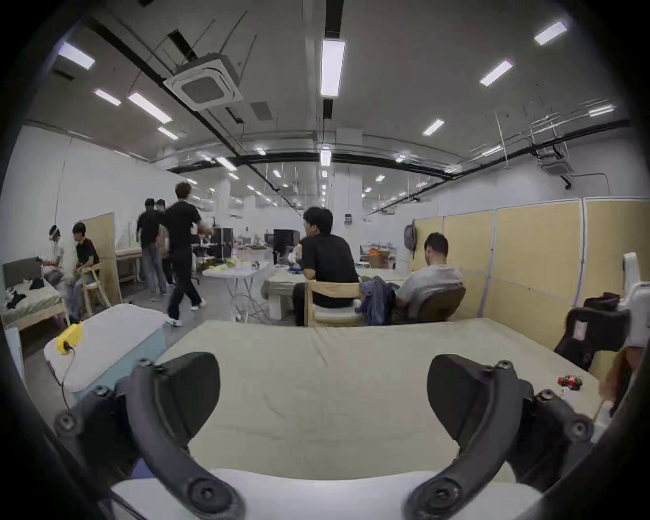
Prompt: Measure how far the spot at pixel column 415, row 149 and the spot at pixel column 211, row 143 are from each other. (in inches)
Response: About 303.3 inches

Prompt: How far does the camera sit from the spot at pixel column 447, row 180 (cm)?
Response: About 622.6 centimetres

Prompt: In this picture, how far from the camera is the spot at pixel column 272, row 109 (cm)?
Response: About 482.1 centimetres

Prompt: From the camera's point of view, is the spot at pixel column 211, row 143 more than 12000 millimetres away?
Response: No

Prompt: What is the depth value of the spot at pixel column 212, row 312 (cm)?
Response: About 224.4 centimetres

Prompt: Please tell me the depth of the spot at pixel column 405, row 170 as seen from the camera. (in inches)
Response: About 230.3 inches

